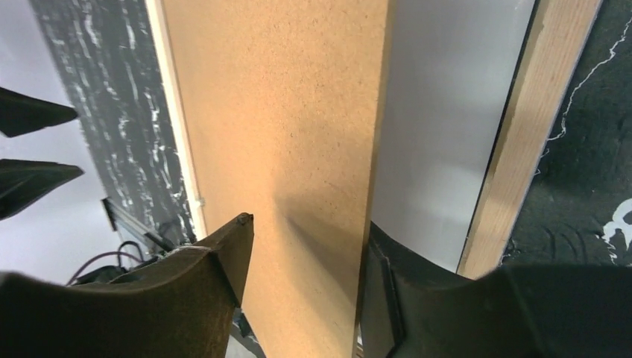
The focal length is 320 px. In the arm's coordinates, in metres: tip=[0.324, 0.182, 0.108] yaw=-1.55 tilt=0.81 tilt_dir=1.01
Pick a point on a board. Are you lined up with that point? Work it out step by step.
Board: at (565, 16)
Going straight down, the gripper lands at: (300, 220)
Offset right in the image ≈ 0.069 m
Offset up in the image ≈ 0.084 m
Image right, in the arm's axes = (cos(yaw), sin(yaw)) = (cos(-1.55), sin(-1.55)) = (0.021, -1.000)
Image up, in the arm's axes = (-sin(yaw), cos(yaw)) = (1.000, 0.021)
Move = offset right * image right + offset up * image up = 0.069 * (0.021, -1.000) + 0.084 * (1.000, 0.021) = (0.085, -0.067) m
New position = tip + move = (0.324, 0.182) + (0.085, -0.067) = (0.409, 0.115) m
Length of the move = sqrt(0.085^2 + (-0.067)^2) = 0.108 m
Lined up (within 0.02 m)? 0.108 >= 0.02, so no
